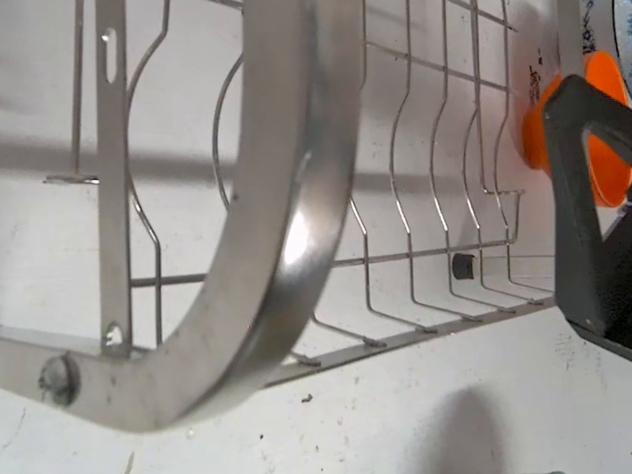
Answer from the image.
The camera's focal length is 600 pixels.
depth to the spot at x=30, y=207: 0.19 m
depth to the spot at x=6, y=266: 0.19 m
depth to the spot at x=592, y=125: 0.19 m
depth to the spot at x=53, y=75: 0.20 m
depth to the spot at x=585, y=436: 0.58 m
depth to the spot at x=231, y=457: 0.26 m
